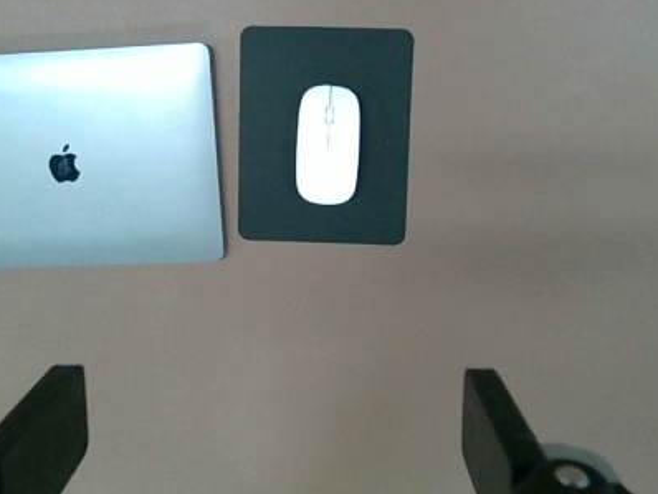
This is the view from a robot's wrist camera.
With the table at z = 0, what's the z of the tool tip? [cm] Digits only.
46

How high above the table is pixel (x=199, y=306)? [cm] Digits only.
0

